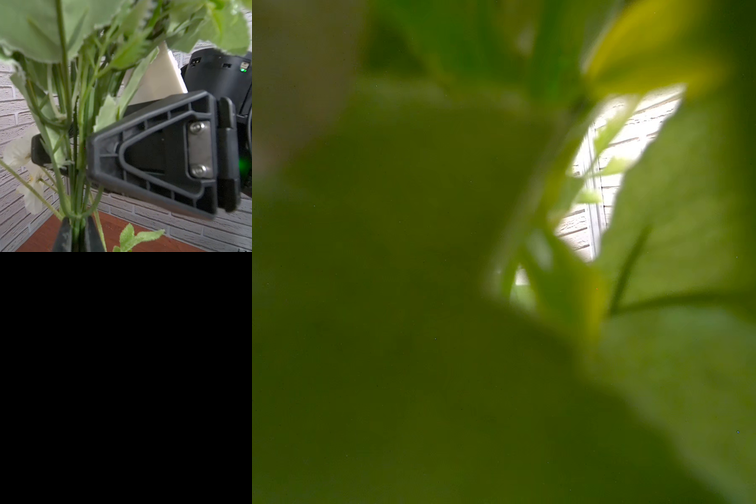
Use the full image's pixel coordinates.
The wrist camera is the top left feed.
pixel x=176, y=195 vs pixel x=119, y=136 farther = pixel x=176, y=195
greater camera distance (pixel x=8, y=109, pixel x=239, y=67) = pixel x=8, y=109
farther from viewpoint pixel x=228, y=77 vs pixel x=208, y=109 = pixel x=228, y=77
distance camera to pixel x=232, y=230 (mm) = 719
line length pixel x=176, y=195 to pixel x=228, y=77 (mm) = 130
